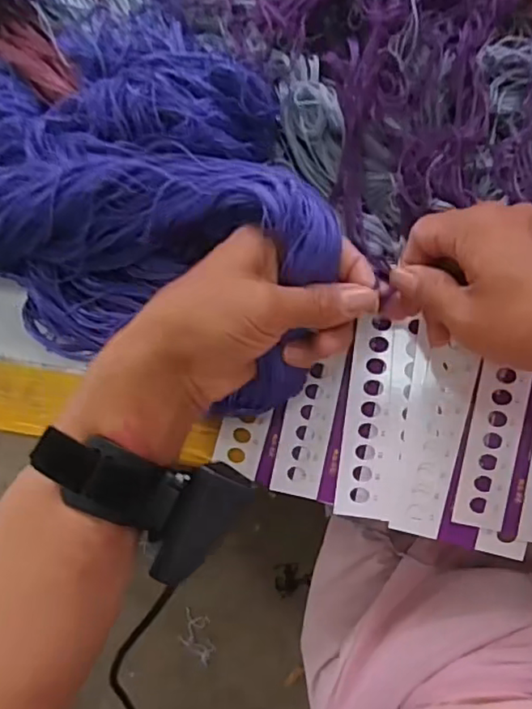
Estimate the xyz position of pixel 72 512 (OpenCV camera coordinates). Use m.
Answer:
(-0.089, 0.081, 0.282)

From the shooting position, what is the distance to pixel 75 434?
29.5 cm

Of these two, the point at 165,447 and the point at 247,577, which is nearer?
the point at 165,447

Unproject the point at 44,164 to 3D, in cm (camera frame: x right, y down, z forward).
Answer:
(-12.0, -9.7, 40.1)

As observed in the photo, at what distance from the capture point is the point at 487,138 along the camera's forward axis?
1.130ft

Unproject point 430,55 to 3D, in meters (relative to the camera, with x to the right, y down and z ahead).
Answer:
(0.094, -0.151, 0.347)

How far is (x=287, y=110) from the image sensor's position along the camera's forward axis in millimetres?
377

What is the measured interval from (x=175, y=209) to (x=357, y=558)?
280 mm

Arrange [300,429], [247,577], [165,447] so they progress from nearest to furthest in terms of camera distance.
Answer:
[165,447] → [300,429] → [247,577]

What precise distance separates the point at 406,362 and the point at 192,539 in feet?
0.543

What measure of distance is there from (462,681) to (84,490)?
23.6cm

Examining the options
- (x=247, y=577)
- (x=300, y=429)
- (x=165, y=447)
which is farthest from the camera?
(x=247, y=577)

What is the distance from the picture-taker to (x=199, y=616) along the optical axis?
106.1 cm

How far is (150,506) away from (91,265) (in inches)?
6.63

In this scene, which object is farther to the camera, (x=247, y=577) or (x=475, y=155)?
(x=247, y=577)

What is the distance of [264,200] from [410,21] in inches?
5.18

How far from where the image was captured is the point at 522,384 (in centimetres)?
32.8

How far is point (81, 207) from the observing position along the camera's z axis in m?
0.381

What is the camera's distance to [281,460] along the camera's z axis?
36.4 cm

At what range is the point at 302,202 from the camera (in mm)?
308

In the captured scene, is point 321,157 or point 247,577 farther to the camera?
point 247,577

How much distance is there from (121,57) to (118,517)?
26.4 centimetres

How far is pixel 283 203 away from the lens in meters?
0.307
